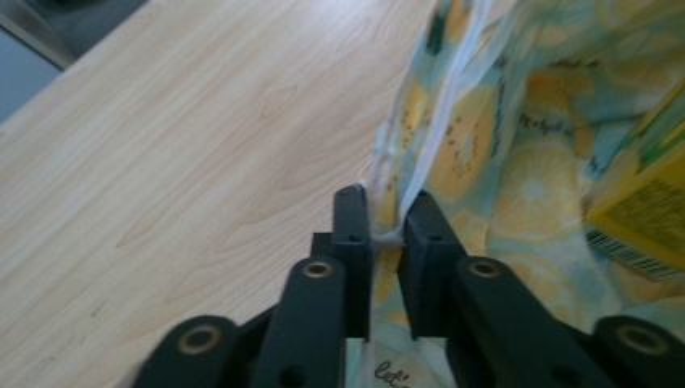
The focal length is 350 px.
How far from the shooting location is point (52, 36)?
1.266m

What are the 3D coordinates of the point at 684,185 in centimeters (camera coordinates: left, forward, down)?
(-9.9, 10.1, -0.3)

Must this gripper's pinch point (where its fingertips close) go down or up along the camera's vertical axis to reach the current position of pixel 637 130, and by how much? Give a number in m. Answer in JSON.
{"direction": "up", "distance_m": 0.036}

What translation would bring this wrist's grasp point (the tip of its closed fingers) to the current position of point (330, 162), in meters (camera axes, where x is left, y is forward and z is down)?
(0.017, 0.100, -0.027)

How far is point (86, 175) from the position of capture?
255mm

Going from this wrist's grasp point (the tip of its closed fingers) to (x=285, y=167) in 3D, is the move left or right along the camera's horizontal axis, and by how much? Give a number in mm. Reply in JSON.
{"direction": "left", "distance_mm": 46}

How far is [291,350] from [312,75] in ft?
0.714

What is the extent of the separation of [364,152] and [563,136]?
0.336 feet

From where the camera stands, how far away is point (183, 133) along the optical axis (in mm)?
248

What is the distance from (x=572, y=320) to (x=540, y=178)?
64 millimetres

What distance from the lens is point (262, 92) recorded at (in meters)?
0.246

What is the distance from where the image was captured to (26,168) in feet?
0.888

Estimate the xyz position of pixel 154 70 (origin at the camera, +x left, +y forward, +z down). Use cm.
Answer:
(15.1, 28.0, -9.9)

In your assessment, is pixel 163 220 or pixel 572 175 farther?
pixel 163 220

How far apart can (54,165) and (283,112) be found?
0.186 m

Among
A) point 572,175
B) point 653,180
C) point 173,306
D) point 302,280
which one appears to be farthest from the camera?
point 173,306

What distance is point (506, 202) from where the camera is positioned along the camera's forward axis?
0.170 m

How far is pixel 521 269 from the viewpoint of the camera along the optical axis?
0.154 meters

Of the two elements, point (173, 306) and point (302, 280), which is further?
point (173, 306)

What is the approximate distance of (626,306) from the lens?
0.146m

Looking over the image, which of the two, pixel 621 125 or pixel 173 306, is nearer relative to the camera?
pixel 621 125

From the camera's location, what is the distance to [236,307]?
194mm

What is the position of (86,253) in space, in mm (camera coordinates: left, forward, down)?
(169, 230, 39)

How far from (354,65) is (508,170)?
12.3 centimetres

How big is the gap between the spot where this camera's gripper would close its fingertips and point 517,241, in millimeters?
87

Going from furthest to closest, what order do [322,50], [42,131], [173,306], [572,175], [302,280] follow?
[42,131]
[322,50]
[173,306]
[572,175]
[302,280]
